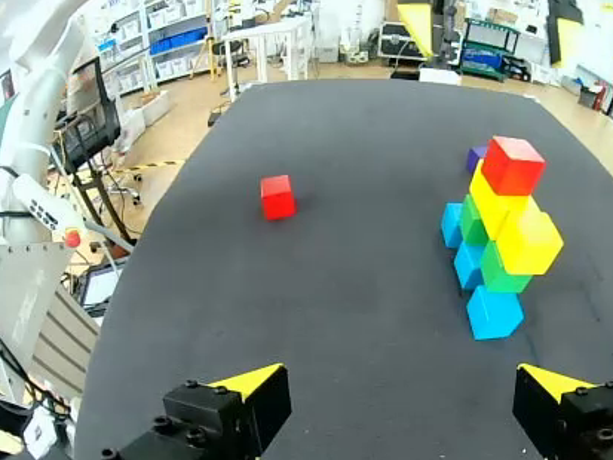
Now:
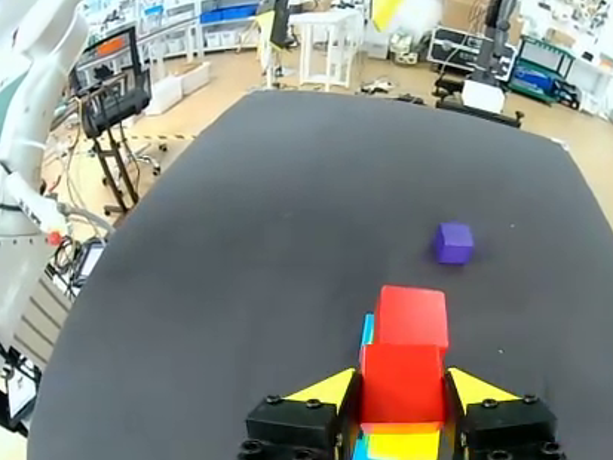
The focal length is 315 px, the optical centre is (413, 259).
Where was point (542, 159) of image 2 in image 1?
[523, 110]
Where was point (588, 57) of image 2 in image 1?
[532, 29]
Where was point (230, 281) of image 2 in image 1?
[307, 211]
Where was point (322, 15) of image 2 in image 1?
[276, 25]
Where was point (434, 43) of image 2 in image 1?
[382, 39]
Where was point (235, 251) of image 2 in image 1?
[301, 190]
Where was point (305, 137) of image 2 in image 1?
[323, 109]
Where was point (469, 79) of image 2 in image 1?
[424, 67]
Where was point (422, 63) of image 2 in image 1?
[373, 60]
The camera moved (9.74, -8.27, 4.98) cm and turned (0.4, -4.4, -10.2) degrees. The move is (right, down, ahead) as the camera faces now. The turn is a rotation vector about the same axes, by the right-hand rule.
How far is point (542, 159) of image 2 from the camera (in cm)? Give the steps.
Match in image 1: (523, 110)
Lens distortion: too large to triangulate
Estimated depth: about 52.3 cm
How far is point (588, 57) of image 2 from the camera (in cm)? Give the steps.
Match in image 1: (532, 29)
Lens distortion: too large to triangulate
Estimated depth: about 318.9 cm
